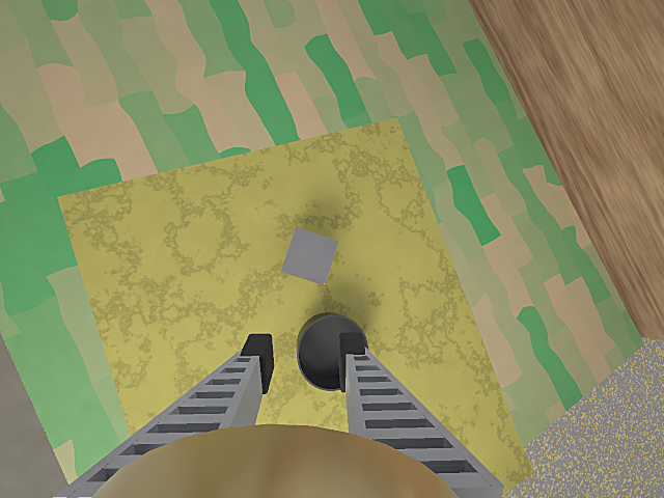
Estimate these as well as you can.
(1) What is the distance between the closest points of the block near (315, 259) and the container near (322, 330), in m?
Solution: 0.036 m
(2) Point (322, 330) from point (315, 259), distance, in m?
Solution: 0.097 m
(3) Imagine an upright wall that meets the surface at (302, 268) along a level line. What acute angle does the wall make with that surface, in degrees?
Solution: 90°
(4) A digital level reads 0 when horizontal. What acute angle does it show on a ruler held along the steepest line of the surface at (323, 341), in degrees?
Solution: 0°
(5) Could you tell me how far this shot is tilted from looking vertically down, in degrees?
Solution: 14°
